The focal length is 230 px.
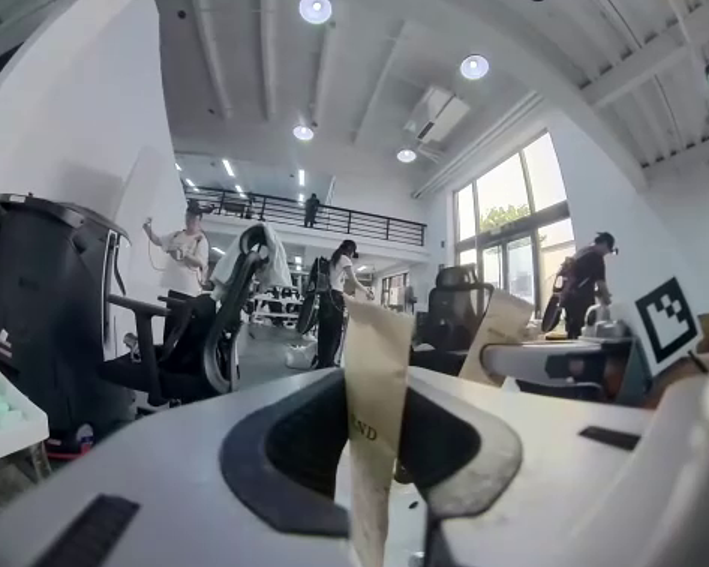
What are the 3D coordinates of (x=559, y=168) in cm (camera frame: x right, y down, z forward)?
(340.2, -178.2, 260.3)

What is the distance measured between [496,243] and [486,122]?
109.86 inches

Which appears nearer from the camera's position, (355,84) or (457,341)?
(457,341)

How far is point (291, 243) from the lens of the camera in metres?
5.813

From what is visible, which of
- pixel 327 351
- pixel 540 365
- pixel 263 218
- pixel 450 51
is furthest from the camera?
pixel 263 218

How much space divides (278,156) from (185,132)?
3.015 metres

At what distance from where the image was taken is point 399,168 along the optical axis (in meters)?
6.370

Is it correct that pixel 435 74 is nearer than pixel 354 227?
Yes

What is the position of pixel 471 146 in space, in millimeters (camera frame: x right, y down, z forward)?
(2731, -3129, 4260)

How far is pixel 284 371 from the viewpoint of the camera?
2.468m

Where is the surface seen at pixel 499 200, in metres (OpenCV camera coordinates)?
(3.285, -1.802, 4.295)

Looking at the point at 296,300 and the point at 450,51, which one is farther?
the point at 296,300

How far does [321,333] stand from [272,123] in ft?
20.328

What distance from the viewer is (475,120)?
410.1 centimetres

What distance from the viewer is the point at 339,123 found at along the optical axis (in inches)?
208.93

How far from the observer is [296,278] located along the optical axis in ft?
19.700

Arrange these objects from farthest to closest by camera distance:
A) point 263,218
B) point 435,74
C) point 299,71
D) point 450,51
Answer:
point 263,218 → point 299,71 → point 435,74 → point 450,51

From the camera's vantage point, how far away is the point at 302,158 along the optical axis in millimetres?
5926

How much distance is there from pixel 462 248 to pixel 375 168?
352.8 cm

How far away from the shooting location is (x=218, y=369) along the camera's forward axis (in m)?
0.830

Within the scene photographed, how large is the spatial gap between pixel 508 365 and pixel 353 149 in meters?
7.165

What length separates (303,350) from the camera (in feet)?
11.332

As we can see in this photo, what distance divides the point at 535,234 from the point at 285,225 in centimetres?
570.3
